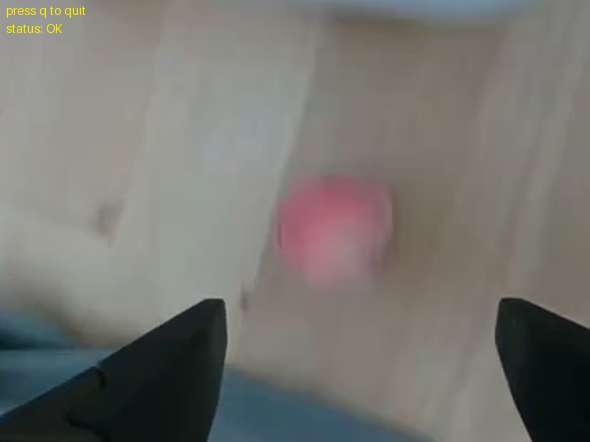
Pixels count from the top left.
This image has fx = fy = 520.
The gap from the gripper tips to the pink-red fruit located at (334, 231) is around 0.04 m.
